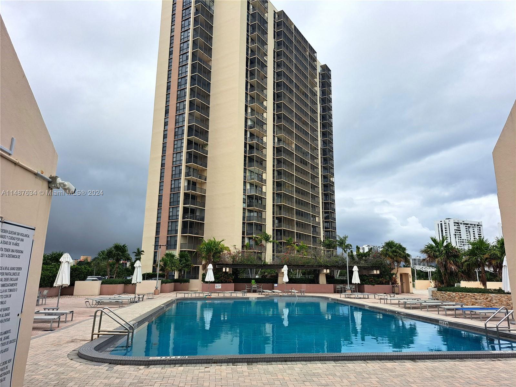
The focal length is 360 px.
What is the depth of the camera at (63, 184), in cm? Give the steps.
Edge pixels: (48, 182), (75, 190)
Actual span: about 24.6 cm
Span in the image = sqrt((75 - 48)^2 + (190 - 182)^2) = 28 px
Distance from the camera = focal length * actual span / span in the image = 360 * 24.6 / 28 = 316.3 cm
